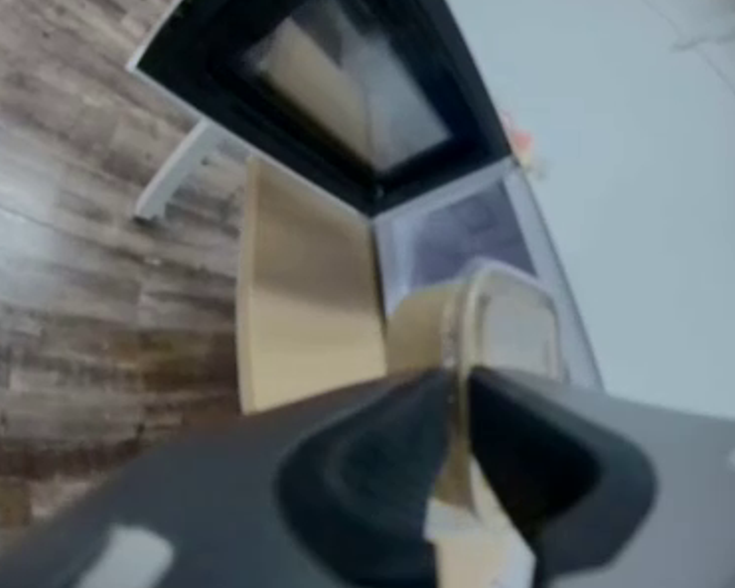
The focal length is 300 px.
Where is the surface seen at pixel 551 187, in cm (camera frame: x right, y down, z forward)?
(72.6, -40.8, 98.8)

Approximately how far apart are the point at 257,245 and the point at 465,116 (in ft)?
0.825

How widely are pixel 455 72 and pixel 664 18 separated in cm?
179.4

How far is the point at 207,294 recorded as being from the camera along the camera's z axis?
1000 mm

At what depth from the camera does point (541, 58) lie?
40.03 inches

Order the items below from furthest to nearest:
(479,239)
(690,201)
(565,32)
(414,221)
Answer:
(565,32) > (690,201) > (479,239) > (414,221)

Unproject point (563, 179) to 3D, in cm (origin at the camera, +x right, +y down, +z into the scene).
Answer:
(77.0, -43.6, 95.7)

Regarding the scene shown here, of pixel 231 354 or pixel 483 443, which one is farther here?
pixel 231 354

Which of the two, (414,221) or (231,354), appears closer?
(414,221)

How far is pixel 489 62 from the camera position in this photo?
1.196m

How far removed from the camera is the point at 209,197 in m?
1.056

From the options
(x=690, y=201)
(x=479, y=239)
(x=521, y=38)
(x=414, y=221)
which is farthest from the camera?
(x=521, y=38)

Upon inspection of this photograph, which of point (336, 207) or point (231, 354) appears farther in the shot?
point (231, 354)

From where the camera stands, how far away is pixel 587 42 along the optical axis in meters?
0.863

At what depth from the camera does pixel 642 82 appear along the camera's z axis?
2.353ft

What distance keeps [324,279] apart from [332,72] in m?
0.223

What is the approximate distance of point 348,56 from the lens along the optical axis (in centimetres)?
20.1

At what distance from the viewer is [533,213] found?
11.92 inches

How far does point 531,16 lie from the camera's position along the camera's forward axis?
1.049 metres

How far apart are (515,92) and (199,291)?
5.152 ft

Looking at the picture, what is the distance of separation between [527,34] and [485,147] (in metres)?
1.584

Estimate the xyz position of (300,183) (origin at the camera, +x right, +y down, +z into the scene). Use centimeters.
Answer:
(-8.5, -12.9, 35.3)

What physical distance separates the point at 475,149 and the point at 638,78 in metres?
1.334
